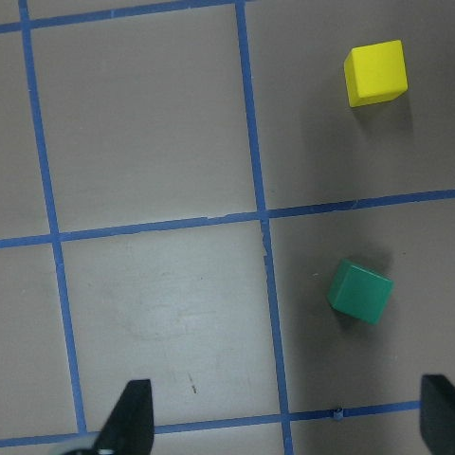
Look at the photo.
Query: With depth held fixed, what translation aligns the gripper with the yellow block at pixel x=375, y=71? No need to be exact.
Result: 112 mm right, 182 mm up
Query: What's the horizontal offset of the green block at pixel x=358, y=294 from the tool tip in this view? No need to be exact.
Result: 99 mm right
Query: Question for the scene: gripper goes 200 mm ahead in its facing direction — is the green block at pixel x=358, y=294 still beyond it? Yes or no?
Result: yes
